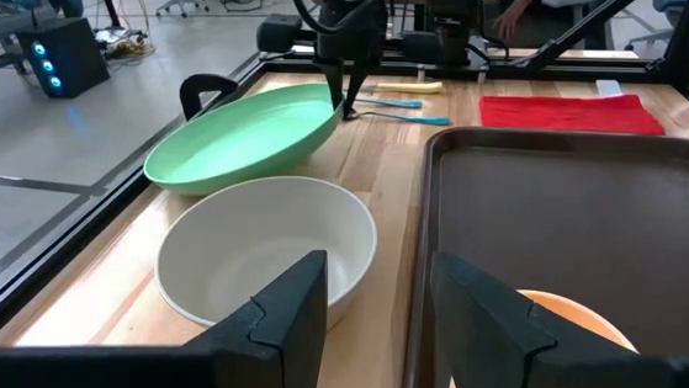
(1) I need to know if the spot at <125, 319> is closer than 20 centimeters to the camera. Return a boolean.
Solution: false
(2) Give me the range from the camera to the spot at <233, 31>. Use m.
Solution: ~4.406 meters
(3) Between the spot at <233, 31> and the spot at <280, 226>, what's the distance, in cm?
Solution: ~455.2 centimeters
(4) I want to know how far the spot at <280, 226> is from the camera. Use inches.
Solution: ~15.4 inches
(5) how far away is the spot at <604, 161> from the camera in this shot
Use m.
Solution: ~0.489 meters
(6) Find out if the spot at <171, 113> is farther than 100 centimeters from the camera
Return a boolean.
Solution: true
